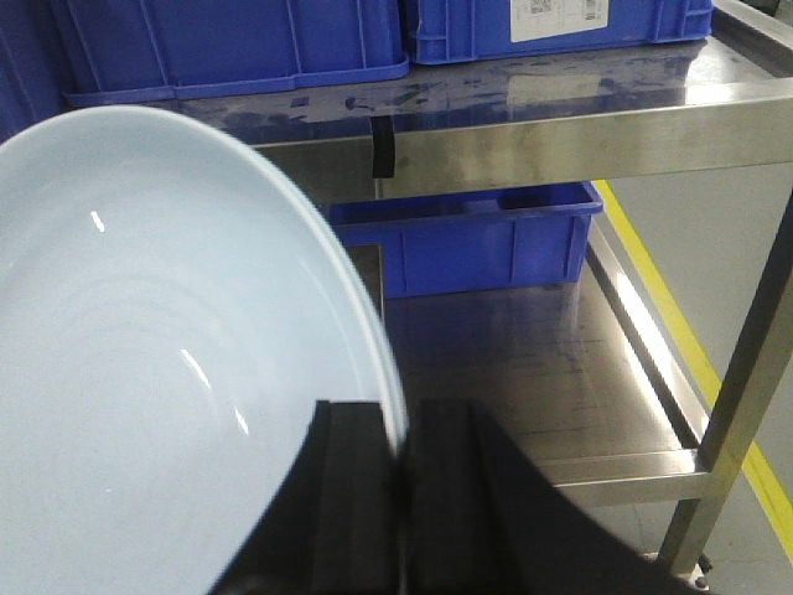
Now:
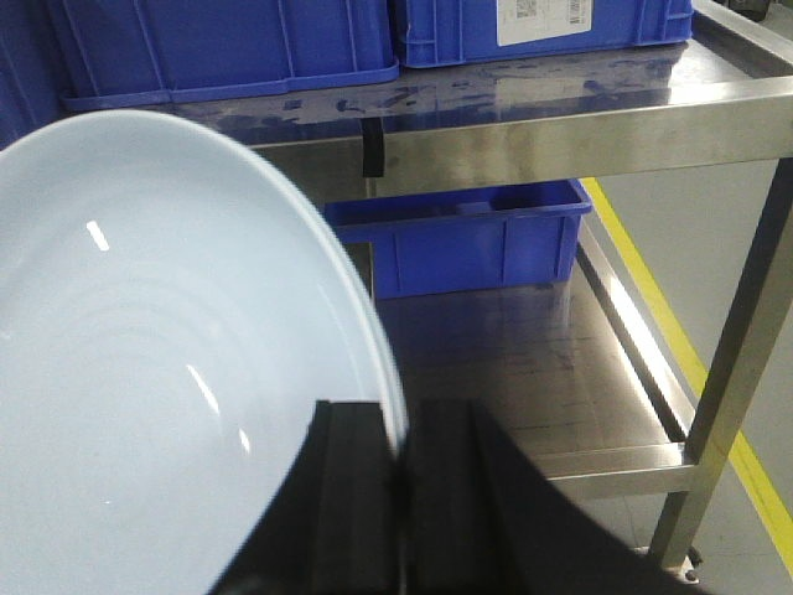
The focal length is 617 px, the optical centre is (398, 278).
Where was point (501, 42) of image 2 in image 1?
[514, 38]
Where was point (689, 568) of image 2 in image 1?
[699, 575]
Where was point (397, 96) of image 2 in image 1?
[406, 93]
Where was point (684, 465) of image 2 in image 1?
[696, 472]
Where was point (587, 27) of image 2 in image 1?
[604, 23]
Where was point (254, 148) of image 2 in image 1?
[259, 147]
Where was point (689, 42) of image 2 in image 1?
[708, 39]
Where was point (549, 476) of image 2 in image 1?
[558, 482]
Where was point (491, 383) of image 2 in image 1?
[499, 386]
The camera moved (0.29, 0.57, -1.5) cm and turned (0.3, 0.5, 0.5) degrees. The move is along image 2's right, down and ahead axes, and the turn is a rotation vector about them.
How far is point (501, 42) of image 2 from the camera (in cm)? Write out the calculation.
Match in image 1: (514, 38)
Lens distortion: small
Corrected for the turn = (514, 38) rotated by (-0.3, -0.5, -0.5) degrees = (506, 41)
Shift in x = 506 - 501 = 5 px, too small to triangulate
Depth ≈ 67.9 cm
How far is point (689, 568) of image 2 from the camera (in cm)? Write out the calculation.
Match in image 1: (699, 575)
Lens distortion: small
Corrected for the turn = (699, 575) rotated by (-0.3, -0.5, -0.5) degrees = (696, 575)
Shift in x = 696 - 689 = 7 px, too small to triangulate
Depth ≈ 101.6 cm
